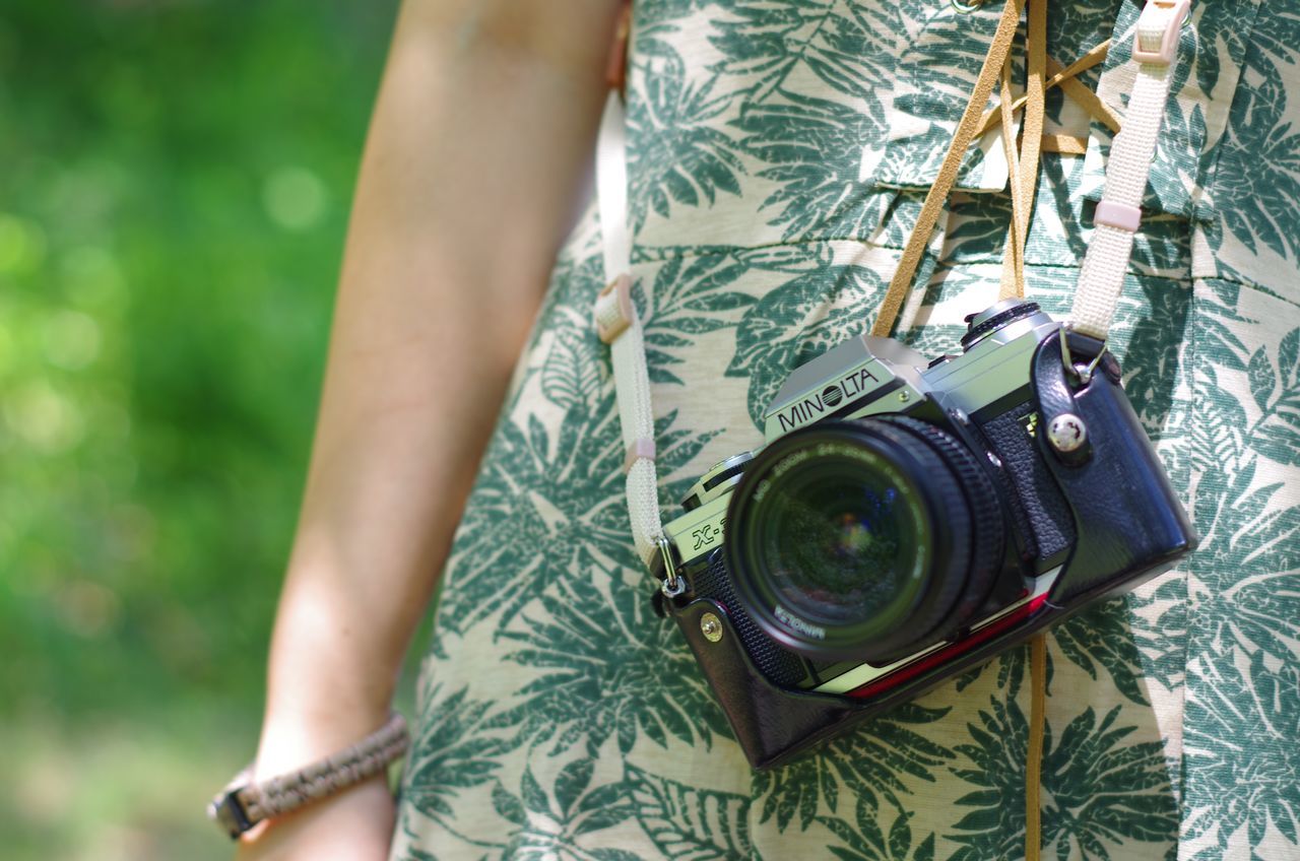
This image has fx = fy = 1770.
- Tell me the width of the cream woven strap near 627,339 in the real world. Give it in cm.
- It's about 1.2 cm across.
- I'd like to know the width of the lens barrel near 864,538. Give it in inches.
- 2.5 in wide.
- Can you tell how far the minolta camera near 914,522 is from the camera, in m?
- It's roughly 0.451 m from the lens.
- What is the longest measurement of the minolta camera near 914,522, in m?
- Maybe 0.132 m.
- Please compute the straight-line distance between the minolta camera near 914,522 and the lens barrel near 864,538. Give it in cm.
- It's about 2.0 cm.
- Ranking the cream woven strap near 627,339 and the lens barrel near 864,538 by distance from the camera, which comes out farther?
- Looks like the cream woven strap.
